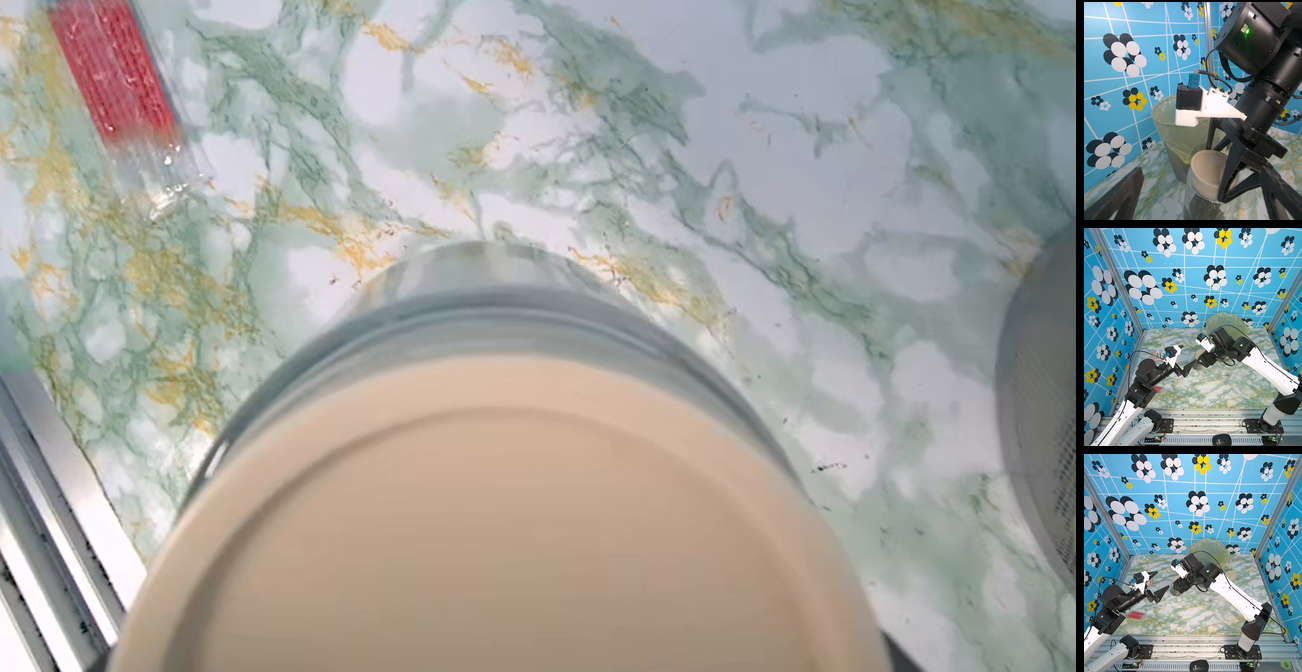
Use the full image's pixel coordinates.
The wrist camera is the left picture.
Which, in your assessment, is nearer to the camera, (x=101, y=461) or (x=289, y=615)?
(x=289, y=615)

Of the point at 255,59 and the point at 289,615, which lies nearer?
the point at 289,615

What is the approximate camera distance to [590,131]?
1.322 ft

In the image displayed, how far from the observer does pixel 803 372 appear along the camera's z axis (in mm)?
390

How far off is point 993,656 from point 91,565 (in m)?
0.40

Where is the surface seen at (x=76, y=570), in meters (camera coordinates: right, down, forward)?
(-0.222, 0.103, 0.383)

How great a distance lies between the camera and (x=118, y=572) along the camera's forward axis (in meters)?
0.38

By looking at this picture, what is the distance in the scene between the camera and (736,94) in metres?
0.40

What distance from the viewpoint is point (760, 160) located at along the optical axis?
40.0cm

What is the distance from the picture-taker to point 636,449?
0.261 ft

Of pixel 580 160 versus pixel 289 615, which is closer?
pixel 289 615

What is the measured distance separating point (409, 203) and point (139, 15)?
18.8cm

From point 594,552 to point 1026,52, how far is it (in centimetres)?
42.3

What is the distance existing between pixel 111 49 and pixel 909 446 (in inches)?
17.28

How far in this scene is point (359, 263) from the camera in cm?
39.8

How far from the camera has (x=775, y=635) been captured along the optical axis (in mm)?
84

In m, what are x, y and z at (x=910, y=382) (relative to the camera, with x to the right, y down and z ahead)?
(0.166, 0.016, 0.390)

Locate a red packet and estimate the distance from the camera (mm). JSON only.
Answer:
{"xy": [118, 76], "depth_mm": 403}
